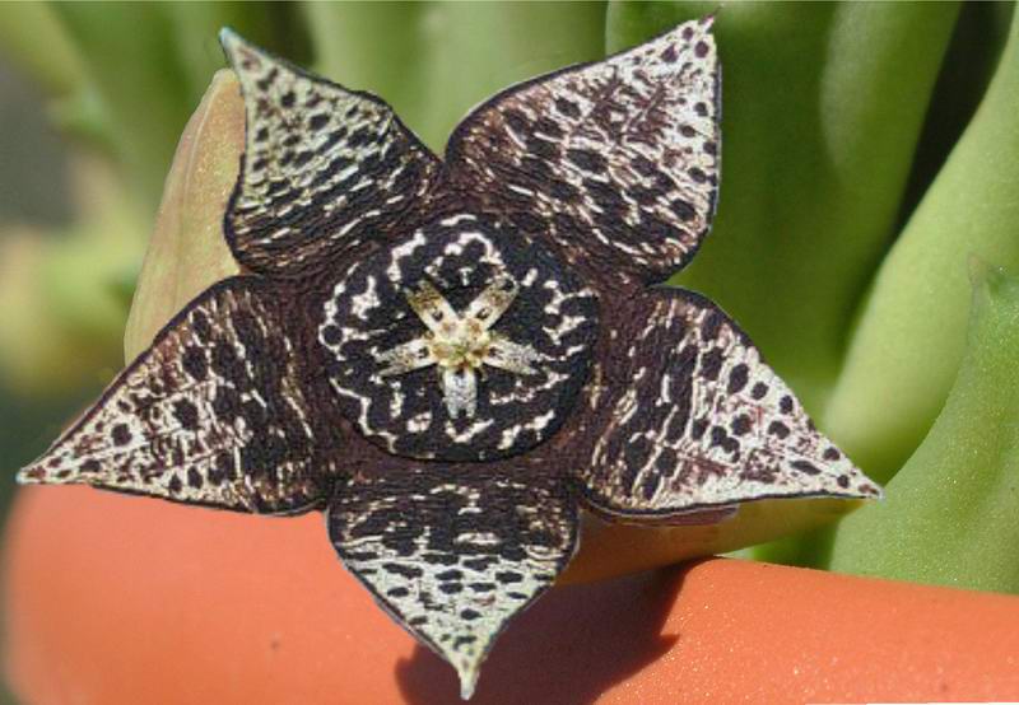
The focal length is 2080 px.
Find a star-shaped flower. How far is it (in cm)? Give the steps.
Location: (465, 337)
Edge pixels: (19, 477), (713, 306)
Size in the image = √((713 - 19)² + (477 - 306)²) = 715 px
True size ≈ 4.1 cm
Depth = focal length × true size / size in the image = 2080 × 4.1 / 715 = 11.9 cm
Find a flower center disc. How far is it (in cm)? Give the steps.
Location: (459, 342)
Edge pixels: (331, 353), (594, 332)
Size in the image = √((594 - 331)² + (353 - 332)²) = 264 px
True size ≈ 1.5 cm
Depth = focal length × true size / size in the image = 2080 × 1.5 / 264 = 11.8 cm
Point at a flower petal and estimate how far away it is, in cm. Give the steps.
Location: (204, 414)
Edge pixels: (21, 480), (301, 373)
Size in the image = √((301 - 21)² + (480 - 373)²) = 300 px
True size ≈ 1.6 cm
Depth = focal length × true size / size in the image = 2080 × 1.6 / 300 = 11.1 cm
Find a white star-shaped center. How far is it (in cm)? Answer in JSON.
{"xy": [460, 342], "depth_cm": 12.1}
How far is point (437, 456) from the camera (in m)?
0.119
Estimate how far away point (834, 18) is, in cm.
13.0
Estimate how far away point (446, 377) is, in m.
0.121
